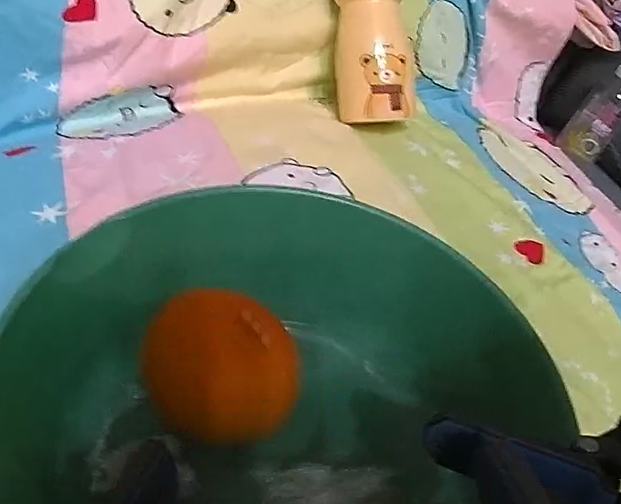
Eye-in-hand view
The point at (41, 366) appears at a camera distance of 14.7cm.
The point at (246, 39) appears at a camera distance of 38.1cm.
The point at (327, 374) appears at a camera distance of 22.0cm.
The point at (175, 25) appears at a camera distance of 33.9cm.
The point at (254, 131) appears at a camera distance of 37.4cm.
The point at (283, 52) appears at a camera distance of 40.8cm.
